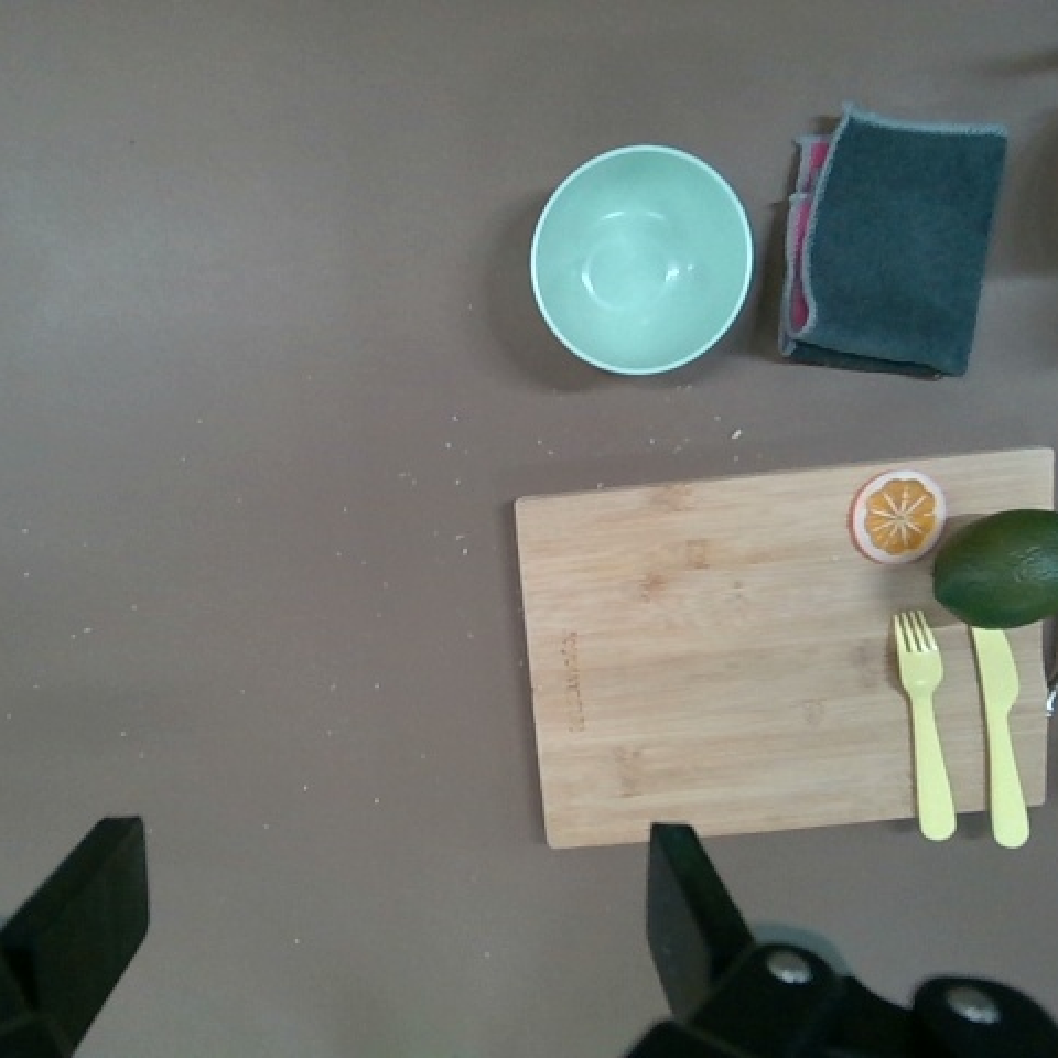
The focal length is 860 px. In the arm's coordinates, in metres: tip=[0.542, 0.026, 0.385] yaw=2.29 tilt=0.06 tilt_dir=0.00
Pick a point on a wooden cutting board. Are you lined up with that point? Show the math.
Wooden cutting board: pixel (708, 618)
Where the gripper would land: (463, 527)
Gap right in the picture ≈ 0.155 m
Gap up in the picture ≈ -0.057 m
Picture right, in the arm's axes = (cos(yaw), sin(yaw)) = (cos(2.29), sin(2.29)) = (-0.659, 0.752)
Picture up, in the arm's axes = (-sin(yaw), cos(yaw)) = (-0.752, -0.659)
Move = gap right × picture right + gap up × picture up = 0.155 × (-0.659, 0.752) + (-0.057) × (-0.752, -0.659) = (-0.059, 0.154) m
Target = tip + move = (0.542, 0.026) + (-0.059, 0.154) = (0.483, 0.180) m
Distance to move = √((-0.059)² + 0.154²) = 0.165 m
Lined up (within 0.02 m)? 0.165 ≥ 0.02, so no
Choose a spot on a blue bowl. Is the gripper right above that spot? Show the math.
Blue bowl: pixel (640, 254)
Where the gripper would land: (463, 527)
Gap right in the picture ≈ 0.106 m
Gap up in the picture ≈ 0.165 m
Picture right, in the arm's axes = (cos(yaw), sin(yaw)) = (cos(2.29), sin(2.29)) = (-0.659, 0.752)
Picture up, in the arm's axes = (-sin(yaw), cos(yaw)) = (-0.752, -0.659)
Move = gap right × picture right + gap up × picture up = 0.106 × (-0.659, 0.752) + 0.165 × (-0.752, -0.659) = (-0.194, -0.029) m
Target = tip + move = (0.542, 0.026) + (-0.194, -0.029) = (0.348, -0.003) m
Distance to move = √((-0.194)² + (-0.029)²) = 0.196 m
Lined up (within 0.02 m)? 0.196 ≥ 0.02, so no
